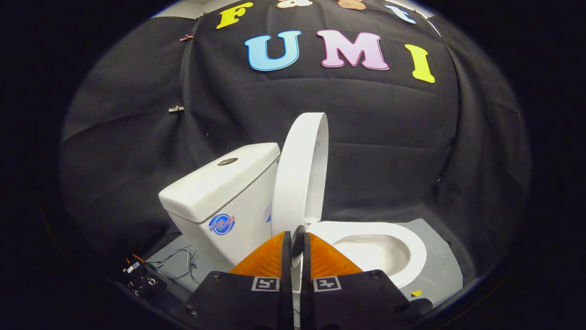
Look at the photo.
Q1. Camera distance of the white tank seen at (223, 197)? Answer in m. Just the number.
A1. 0.236

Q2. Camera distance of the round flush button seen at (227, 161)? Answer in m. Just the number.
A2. 0.351

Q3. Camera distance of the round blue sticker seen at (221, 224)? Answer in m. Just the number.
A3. 0.228

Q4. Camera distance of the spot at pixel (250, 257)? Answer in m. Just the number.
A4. 0.094

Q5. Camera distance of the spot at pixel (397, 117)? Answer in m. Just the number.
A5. 0.700

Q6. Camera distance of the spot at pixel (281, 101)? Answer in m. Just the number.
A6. 0.811

